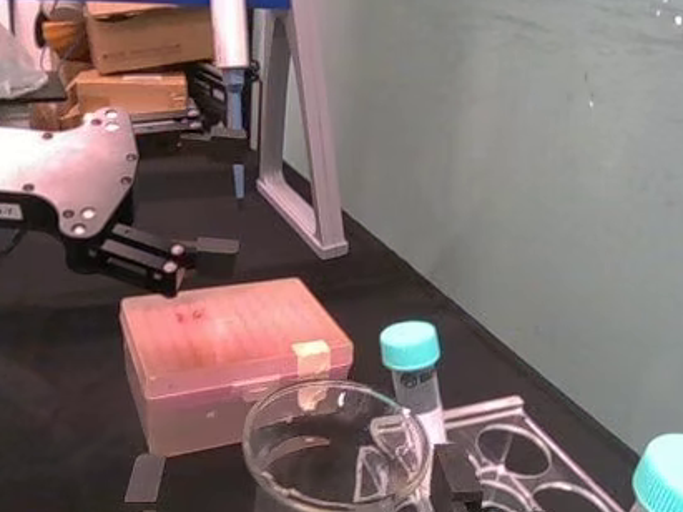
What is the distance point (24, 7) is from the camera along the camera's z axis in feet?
7.719

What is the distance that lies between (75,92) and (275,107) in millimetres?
1307

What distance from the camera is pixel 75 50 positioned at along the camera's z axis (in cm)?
205.8

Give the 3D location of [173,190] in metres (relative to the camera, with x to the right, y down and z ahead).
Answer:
(-0.176, -0.069, 0.671)

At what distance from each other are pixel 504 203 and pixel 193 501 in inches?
30.10

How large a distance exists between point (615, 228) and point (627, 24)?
237mm

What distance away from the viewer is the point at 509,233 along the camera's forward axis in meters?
0.991

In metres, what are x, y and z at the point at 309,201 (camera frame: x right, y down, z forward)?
(-0.033, -0.055, 0.670)

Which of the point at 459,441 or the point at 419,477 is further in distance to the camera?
the point at 459,441

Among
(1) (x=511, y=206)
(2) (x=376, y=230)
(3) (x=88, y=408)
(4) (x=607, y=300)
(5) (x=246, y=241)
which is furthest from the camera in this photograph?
(2) (x=376, y=230)

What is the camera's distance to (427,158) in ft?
3.733

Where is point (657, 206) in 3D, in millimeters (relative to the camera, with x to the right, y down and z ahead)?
(353, -56, 773)

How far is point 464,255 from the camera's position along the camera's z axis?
109.0 cm

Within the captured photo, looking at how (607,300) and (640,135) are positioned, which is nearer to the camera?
(640,135)

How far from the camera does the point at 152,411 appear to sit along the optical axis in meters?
0.322

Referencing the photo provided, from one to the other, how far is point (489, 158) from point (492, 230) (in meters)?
0.109

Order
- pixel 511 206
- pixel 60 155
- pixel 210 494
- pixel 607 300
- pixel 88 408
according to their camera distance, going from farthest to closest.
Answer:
1. pixel 511 206
2. pixel 607 300
3. pixel 88 408
4. pixel 210 494
5. pixel 60 155

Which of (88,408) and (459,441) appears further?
(88,408)

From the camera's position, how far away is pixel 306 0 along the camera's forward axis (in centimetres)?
50.6

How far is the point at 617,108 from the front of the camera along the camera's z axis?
799 mm

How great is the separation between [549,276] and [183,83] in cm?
113.2

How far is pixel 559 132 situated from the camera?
2.890ft

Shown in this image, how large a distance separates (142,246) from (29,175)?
0.203 ft
